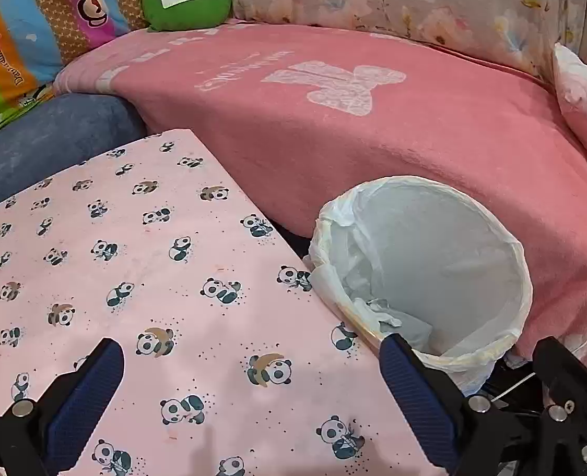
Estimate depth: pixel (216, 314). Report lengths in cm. 26.5 centimeters
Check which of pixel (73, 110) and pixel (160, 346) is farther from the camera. Pixel (73, 110)
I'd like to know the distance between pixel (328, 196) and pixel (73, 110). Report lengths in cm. 68.8 centimeters
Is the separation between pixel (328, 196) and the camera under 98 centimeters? Yes
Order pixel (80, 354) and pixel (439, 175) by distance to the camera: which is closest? Pixel (80, 354)
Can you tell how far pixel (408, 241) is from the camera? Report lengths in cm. 43.6 centimeters
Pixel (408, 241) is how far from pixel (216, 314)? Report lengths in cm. 29.2 centimeters
